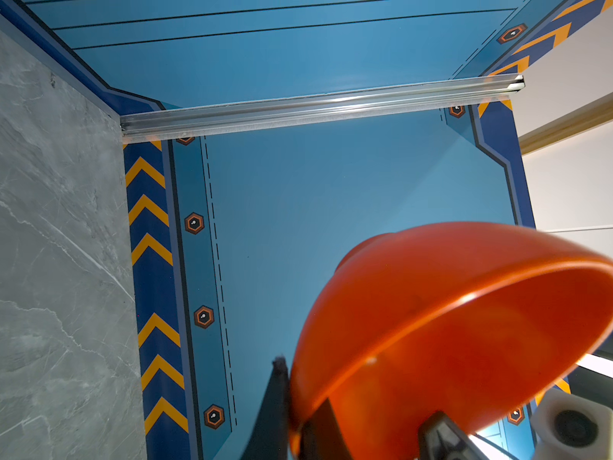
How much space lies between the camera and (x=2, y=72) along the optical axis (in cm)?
27.6

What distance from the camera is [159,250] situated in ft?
1.85

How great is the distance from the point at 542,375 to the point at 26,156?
1.624 feet

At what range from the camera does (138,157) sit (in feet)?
1.88

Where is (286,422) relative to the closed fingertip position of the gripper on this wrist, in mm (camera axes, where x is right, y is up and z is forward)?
(0, 4, -29)

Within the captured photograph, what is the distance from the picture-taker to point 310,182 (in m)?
0.61

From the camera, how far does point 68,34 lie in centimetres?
34.6

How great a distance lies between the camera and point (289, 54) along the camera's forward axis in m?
0.46

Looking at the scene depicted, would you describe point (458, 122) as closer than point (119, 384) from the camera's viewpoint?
No

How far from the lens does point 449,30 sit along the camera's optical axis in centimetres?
47.3

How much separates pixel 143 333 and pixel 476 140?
0.90 m

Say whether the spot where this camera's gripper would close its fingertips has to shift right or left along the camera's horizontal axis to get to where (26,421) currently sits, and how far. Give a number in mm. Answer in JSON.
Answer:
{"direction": "left", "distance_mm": 292}

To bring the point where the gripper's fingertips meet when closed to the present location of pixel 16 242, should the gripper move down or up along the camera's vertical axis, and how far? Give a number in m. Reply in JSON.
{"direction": "up", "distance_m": 0.036}

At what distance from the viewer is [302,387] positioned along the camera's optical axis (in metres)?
0.07

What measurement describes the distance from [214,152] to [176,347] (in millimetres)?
417

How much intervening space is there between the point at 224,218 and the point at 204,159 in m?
0.14

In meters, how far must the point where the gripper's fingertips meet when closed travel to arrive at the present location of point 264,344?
0.52

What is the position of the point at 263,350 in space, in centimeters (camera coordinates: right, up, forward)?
(-9.9, -25.0, 57.2)

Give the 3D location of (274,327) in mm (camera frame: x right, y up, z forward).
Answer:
(-73, -204, 579)

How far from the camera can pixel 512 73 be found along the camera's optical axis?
0.65 m

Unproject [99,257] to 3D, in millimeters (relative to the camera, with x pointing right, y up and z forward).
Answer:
(-334, -41, 400)

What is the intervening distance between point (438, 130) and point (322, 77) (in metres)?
0.33

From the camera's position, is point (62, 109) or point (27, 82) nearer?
point (27, 82)

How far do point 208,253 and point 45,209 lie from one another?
0.29 metres

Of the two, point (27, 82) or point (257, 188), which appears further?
point (257, 188)

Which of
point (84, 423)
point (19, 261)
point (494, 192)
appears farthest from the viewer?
point (494, 192)

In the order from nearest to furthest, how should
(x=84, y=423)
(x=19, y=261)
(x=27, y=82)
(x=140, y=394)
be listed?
1. (x=19, y=261)
2. (x=27, y=82)
3. (x=84, y=423)
4. (x=140, y=394)
